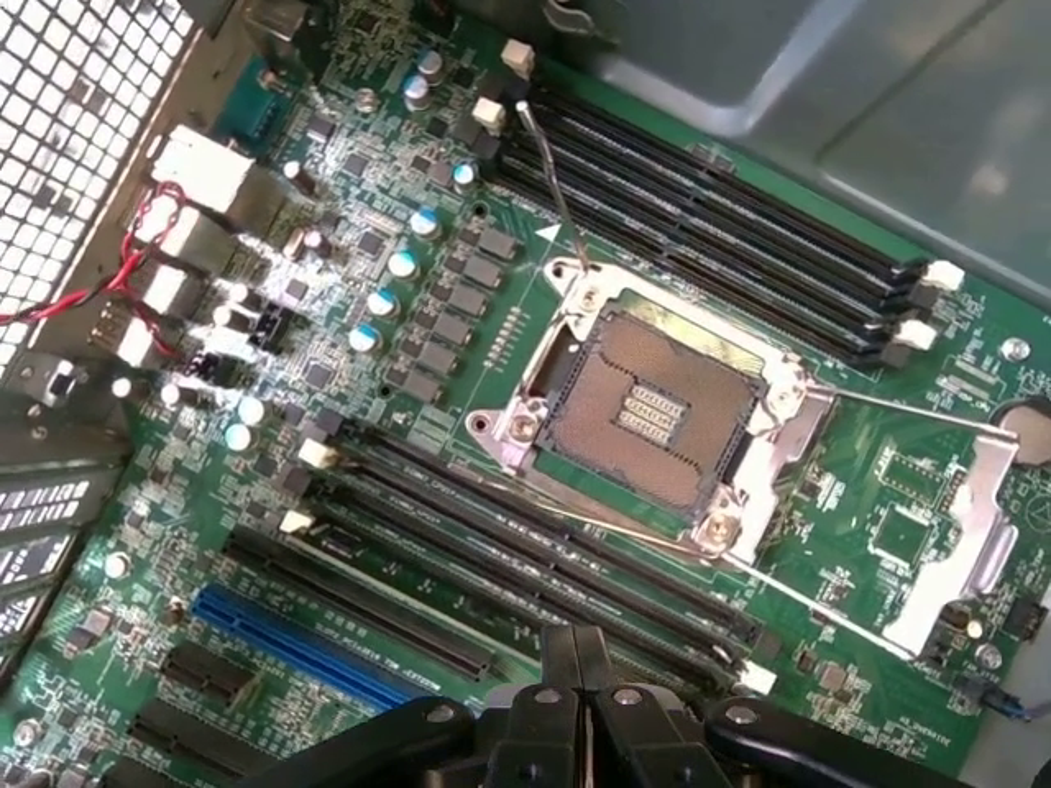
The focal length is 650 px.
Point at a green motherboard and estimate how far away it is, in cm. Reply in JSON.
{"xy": [862, 516], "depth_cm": 21.2}
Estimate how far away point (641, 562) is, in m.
0.21
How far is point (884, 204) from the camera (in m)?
0.21
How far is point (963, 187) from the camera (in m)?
0.18
